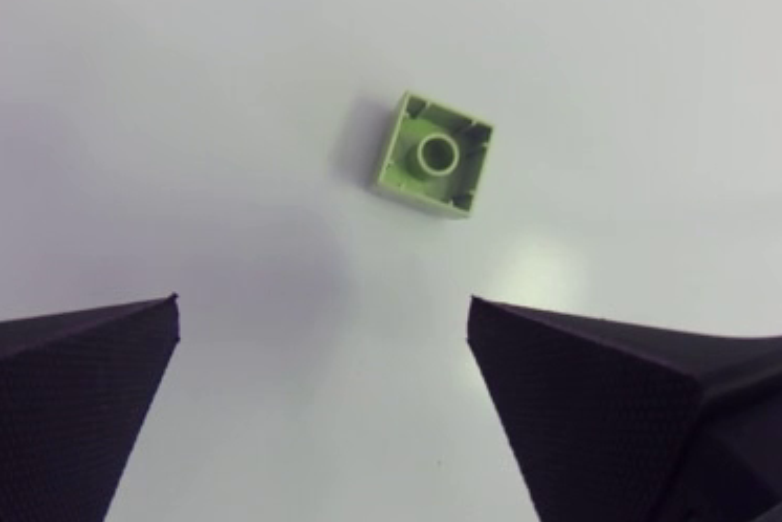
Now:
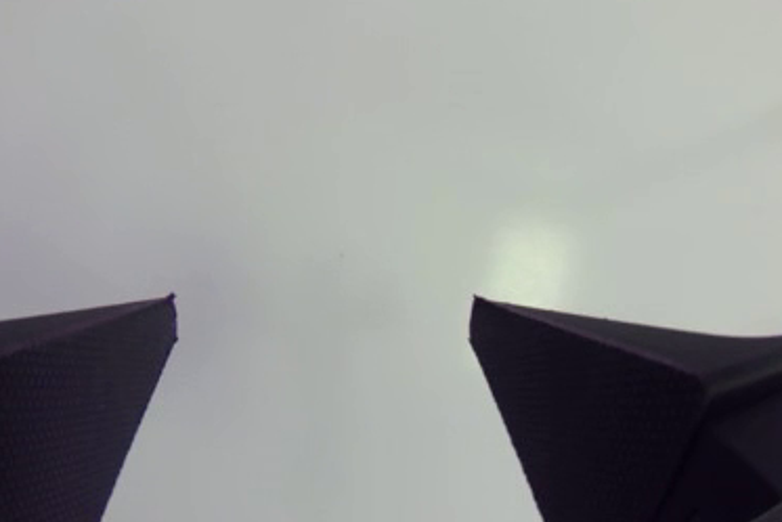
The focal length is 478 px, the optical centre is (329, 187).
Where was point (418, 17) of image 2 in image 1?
[587, 109]
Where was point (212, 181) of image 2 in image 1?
[256, 353]
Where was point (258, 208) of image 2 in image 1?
[327, 401]
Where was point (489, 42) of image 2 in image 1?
[665, 160]
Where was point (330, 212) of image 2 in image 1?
[433, 412]
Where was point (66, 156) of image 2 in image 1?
[18, 267]
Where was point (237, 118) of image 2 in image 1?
[304, 254]
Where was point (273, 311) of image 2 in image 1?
out of view
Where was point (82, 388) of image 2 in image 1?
on the gripper
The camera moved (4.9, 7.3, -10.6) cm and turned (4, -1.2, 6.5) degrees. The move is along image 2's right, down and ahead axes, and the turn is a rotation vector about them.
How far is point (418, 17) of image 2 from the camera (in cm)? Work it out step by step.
Same point in image 1: (587, 109)
Lens distortion: too large to triangulate
Depth by eye ≈ 27.7 cm
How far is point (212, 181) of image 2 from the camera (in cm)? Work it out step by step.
Same point in image 1: (256, 353)
Lens distortion: too large to triangulate
Depth by eye ≈ 25.7 cm
